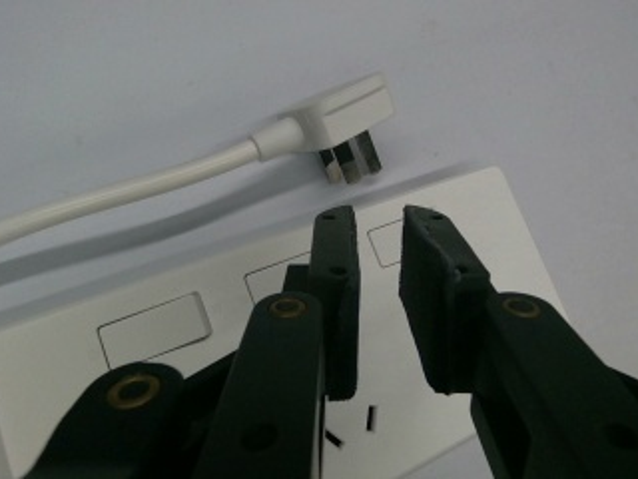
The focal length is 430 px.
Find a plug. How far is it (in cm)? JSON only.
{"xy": [323, 126], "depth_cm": 14.6}
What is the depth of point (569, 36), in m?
0.229
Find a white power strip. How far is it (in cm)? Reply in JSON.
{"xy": [170, 320], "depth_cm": 12.8}
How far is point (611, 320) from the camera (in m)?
0.199
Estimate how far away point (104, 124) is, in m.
0.161
